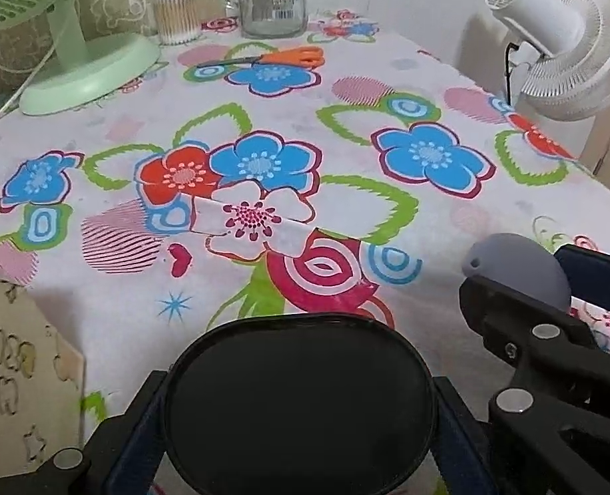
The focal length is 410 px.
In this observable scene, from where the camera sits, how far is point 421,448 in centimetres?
9.5

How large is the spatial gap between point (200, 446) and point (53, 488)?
0.042m

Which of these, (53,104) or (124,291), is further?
(53,104)

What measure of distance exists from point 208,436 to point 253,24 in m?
0.434

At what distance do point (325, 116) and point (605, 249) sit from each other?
21.7 centimetres

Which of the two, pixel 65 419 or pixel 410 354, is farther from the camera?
pixel 65 419

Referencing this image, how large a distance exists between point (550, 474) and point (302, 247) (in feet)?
0.555

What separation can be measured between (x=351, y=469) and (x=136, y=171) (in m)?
0.236

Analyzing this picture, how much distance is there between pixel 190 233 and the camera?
0.217 m

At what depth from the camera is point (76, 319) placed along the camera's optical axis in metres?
0.181

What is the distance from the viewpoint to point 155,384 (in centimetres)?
10.1

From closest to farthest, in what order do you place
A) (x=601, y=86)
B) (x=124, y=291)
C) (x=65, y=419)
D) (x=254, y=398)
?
1. (x=254, y=398)
2. (x=65, y=419)
3. (x=124, y=291)
4. (x=601, y=86)

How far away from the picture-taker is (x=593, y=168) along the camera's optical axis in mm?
1045

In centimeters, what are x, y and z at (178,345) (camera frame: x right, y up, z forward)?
(-5.6, -4.3, 17.2)

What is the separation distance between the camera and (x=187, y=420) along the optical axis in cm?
9.7

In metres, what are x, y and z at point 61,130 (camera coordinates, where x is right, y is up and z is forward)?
(-0.218, 0.108, 0.312)

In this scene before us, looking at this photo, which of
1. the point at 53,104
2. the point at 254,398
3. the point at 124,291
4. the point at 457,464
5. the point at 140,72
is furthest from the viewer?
the point at 140,72

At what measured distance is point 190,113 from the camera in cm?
30.8

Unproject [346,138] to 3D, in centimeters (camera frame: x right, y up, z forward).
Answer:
(2.9, 7.5, 27.5)

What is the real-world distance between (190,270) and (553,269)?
16.3 cm

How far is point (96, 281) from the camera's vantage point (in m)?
0.196

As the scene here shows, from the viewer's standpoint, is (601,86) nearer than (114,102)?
No

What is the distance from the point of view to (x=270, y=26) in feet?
1.337
